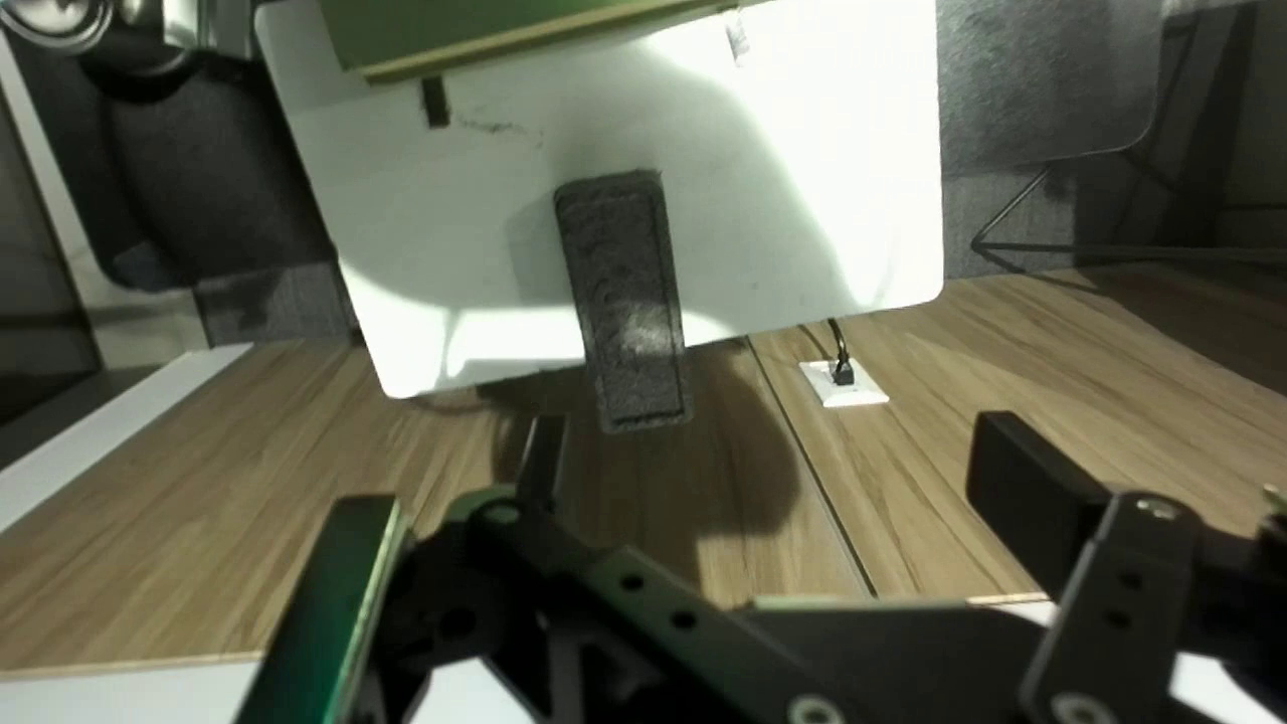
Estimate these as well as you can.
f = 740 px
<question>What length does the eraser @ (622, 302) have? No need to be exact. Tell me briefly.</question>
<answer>The real-world length of the eraser @ (622, 302) comes to approximately 12cm.</answer>
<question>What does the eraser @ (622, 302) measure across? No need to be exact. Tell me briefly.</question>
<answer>The real-world width of the eraser @ (622, 302) is close to 5cm.</answer>
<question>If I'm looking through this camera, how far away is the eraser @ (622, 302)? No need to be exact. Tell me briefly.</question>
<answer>The estimated depth of the eraser @ (622, 302) from the camera is 34cm.</answer>
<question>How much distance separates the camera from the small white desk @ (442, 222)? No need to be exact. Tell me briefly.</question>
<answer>In this image, the depth of the small white desk @ (442, 222) is roughly 36cm.</answer>
